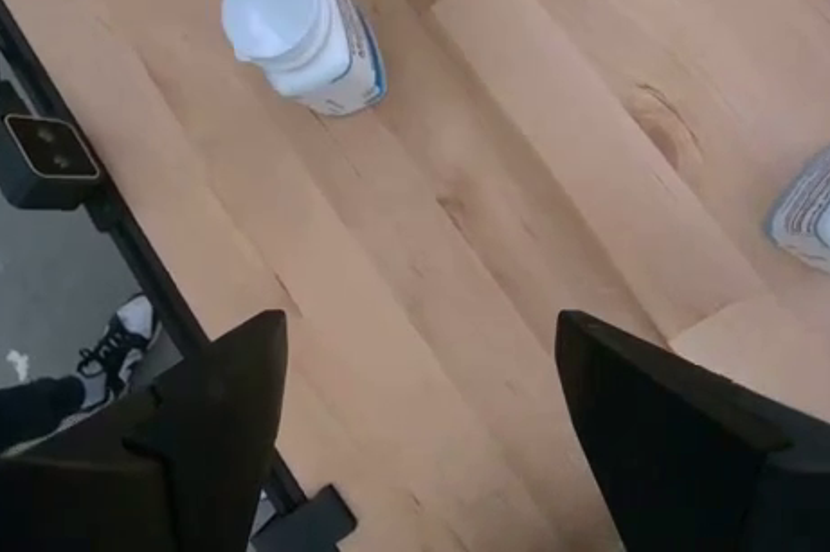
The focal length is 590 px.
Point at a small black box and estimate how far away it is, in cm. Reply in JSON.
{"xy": [31, 148], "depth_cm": 30.7}
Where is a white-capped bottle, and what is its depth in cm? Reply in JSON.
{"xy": [296, 27], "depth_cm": 21.3}
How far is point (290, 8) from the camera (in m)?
0.214
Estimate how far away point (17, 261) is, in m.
1.437
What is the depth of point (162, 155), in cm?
33.7
